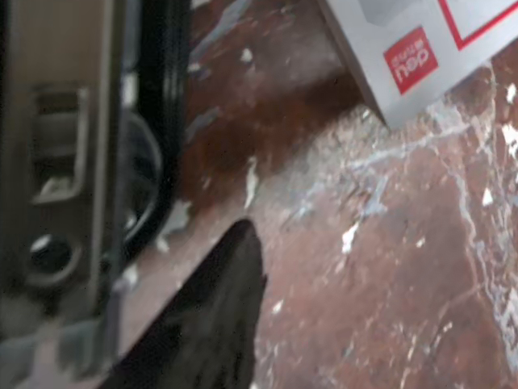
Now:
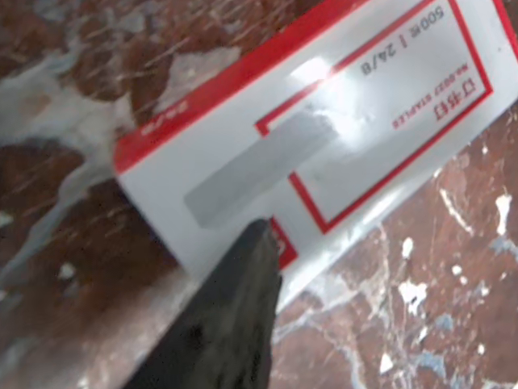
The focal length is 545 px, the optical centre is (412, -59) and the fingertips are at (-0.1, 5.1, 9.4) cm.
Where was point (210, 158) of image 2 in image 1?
out of view
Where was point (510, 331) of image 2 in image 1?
out of view
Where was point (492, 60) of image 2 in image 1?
out of view
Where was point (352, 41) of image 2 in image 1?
out of view
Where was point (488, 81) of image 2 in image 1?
out of view
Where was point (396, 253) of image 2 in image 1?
[502, 95]
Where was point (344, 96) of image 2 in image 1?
out of view
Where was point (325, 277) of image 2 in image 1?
[444, 105]
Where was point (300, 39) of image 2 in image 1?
out of view
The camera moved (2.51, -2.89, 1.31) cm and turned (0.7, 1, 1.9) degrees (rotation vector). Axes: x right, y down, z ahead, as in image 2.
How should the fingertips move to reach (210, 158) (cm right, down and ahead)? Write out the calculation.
Match in image 1: out of view, so can't triangulate
Depth by eye ≈ 9.1 cm
Right of the camera ≈ -3.4 cm
Down from the camera ≈ 3.4 cm
From the fingertips = (right, down, depth) − fingertips = (-3.4, 3.4, 9.1) − (-0.1, 5.1, 9.4) = (-3.3, -1.7, -0.3) cm
Between the fingers? maybe
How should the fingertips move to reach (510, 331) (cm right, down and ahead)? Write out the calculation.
Match in image 1: out of view, so can't triangulate
Depth by eye ≈ 14.4 cm
Right of the camera ≈ 2.6 cm
Down from the camera ≈ 9.7 cm
From the fingertips = (right, down, depth) − fingertips = (2.6, 9.7, 14.4) − (-0.1, 5.1, 9.4) = (2.7, 4.6, 5.0) cm
Between the fingers? no
